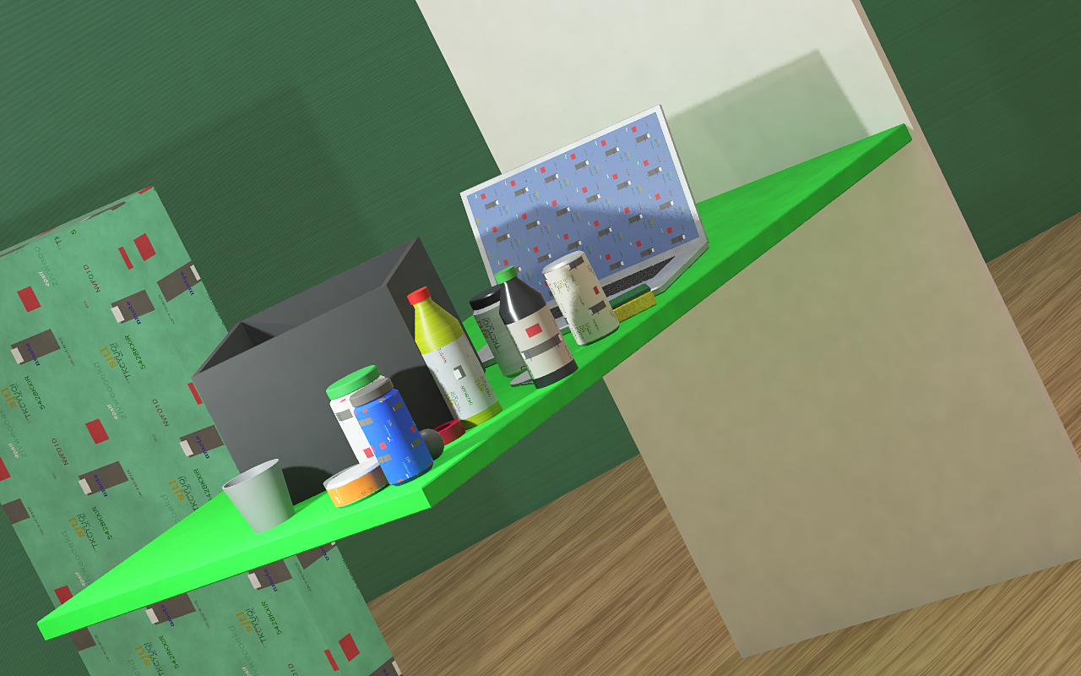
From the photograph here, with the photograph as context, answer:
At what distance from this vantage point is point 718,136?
6.530 m

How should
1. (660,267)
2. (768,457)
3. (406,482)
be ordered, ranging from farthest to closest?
(768,457) → (660,267) → (406,482)

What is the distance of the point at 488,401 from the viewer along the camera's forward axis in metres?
5.500

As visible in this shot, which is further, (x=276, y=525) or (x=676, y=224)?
(x=676, y=224)

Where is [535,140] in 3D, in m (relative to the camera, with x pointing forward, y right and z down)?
(6.719, -0.008, -0.325)

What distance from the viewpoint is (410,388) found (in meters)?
5.550

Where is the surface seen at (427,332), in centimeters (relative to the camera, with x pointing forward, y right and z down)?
(548.2, -15.2, -0.7)

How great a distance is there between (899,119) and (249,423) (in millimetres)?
1308

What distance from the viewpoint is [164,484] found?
23.106ft

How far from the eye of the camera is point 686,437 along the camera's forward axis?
6.790 m

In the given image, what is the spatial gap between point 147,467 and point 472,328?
2.826 feet

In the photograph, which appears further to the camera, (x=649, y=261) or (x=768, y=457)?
(x=768, y=457)

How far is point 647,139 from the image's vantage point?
6094mm

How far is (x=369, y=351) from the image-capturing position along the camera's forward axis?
554.5 cm

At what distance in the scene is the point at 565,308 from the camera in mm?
5702

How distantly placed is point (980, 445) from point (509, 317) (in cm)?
123.8

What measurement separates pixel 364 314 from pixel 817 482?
1370mm

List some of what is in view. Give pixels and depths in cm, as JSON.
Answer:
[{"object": "cup", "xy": [261, 496], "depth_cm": 548.0}]
